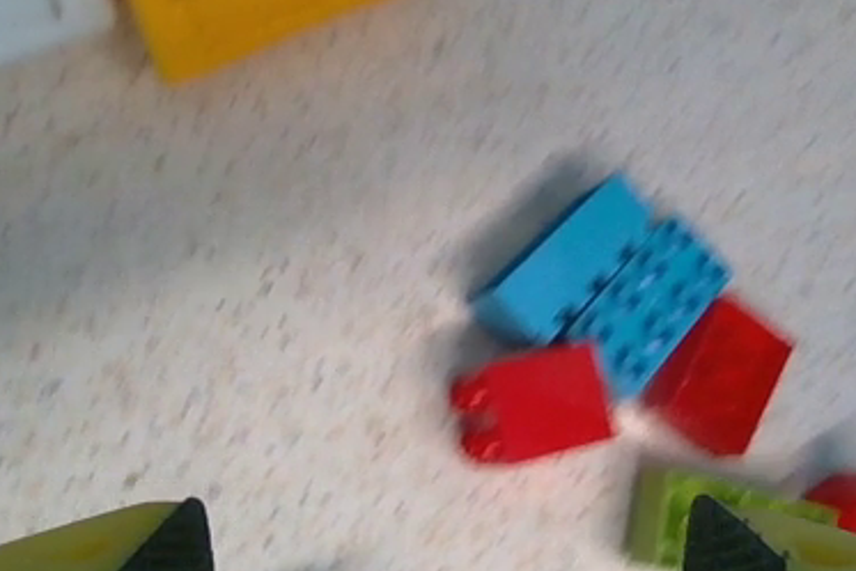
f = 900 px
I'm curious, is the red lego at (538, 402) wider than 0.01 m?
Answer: Yes
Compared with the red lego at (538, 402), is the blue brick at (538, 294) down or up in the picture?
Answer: Up
